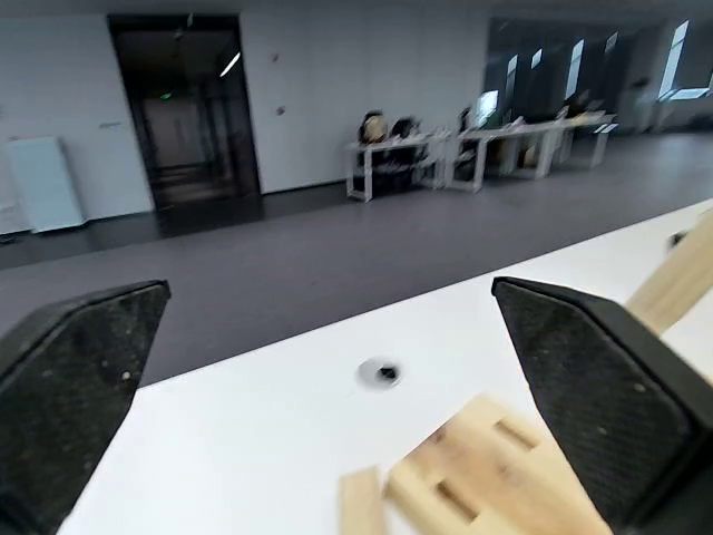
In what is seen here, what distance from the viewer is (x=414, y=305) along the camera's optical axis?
55.9 cm

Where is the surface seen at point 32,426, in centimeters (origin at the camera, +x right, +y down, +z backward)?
(-5.5, 2.5, -5.7)

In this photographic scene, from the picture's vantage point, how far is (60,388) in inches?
2.48

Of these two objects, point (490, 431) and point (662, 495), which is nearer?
point (662, 495)

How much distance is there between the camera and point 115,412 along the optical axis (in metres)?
0.076

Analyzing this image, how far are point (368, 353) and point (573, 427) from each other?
0.394 meters

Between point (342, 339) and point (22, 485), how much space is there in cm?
43.9

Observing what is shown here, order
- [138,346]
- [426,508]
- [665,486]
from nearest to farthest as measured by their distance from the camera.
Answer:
[665,486] → [138,346] → [426,508]

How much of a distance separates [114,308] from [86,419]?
0.024 m

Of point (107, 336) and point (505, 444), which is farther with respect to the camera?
point (505, 444)

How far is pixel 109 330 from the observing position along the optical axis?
0.076m

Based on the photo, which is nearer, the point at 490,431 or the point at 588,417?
the point at 588,417

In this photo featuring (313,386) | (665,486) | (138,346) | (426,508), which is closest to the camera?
(665,486)

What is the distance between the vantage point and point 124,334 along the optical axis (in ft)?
0.265

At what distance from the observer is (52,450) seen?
0.200 feet

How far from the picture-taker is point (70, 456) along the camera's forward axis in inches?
2.53

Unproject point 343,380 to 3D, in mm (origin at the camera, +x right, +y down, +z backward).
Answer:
(-10, 124, -413)

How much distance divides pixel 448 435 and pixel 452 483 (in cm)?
4.0

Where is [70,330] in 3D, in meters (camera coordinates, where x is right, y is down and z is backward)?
(-0.055, 0.010, -0.066)

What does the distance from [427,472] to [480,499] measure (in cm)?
4.2

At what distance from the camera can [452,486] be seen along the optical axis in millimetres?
264

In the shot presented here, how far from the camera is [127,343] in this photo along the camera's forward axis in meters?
0.081

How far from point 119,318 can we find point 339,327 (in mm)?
443
